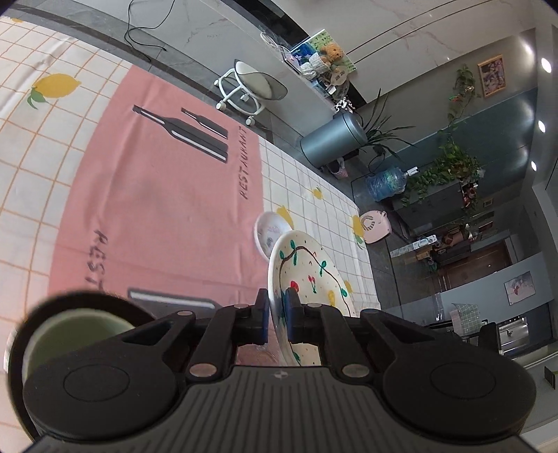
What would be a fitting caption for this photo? Robot gripper over a dining table
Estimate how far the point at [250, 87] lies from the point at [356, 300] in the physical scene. 102.3 centimeters
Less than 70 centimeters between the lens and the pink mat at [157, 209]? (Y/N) Y
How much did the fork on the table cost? The photo can't show that.
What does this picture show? A black robotic gripper reaches over a table with a checked, lemon-patterned cloth, a pink mat, a fork and knife, and a patterned white plate, with a room in the background.
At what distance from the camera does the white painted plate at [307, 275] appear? 18.5 centimeters
